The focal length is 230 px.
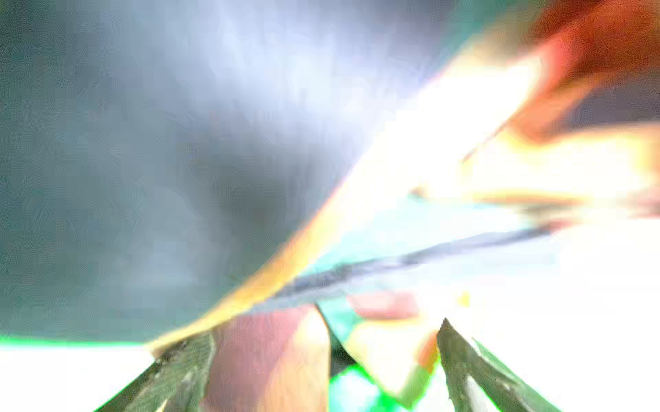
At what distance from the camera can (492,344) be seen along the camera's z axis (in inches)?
7.15

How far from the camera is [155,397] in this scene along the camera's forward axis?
6.5 cm

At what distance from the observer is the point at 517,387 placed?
61mm

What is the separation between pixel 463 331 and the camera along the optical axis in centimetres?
8.2

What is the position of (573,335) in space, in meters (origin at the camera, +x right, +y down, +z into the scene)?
(0.195, 0.098, 0.182)

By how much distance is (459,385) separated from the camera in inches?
3.25

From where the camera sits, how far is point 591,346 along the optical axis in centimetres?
17.8

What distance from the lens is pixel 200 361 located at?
87 millimetres

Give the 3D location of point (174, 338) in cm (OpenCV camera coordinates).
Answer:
(-7.7, 6.4, 11.6)

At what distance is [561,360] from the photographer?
0.176 meters

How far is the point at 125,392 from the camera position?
6.2 cm

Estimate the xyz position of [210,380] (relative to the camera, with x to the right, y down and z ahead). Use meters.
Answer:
(-0.057, 0.082, 0.114)
